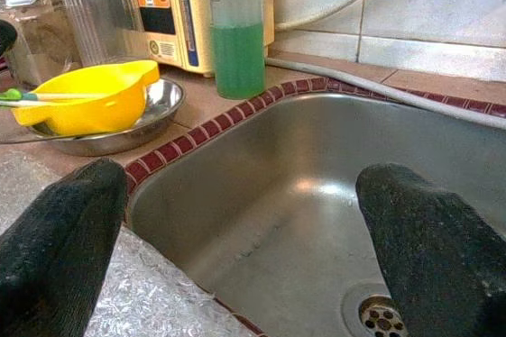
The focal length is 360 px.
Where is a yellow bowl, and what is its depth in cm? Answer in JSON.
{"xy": [114, 113], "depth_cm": 33.0}
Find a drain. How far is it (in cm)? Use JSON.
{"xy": [372, 320], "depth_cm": 35.9}
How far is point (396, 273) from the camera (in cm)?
8.4
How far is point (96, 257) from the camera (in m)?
0.078
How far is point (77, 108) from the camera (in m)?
0.318
